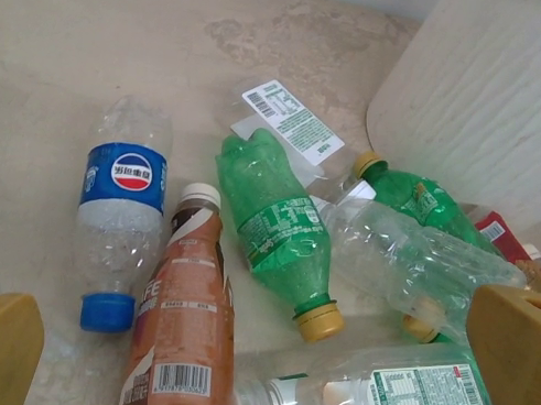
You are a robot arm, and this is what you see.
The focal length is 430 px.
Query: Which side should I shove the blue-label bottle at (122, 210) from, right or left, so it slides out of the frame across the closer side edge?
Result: right
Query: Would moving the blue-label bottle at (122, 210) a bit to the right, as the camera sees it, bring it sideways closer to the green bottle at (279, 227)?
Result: yes
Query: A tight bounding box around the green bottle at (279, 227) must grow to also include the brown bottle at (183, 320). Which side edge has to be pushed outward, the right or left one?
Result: left
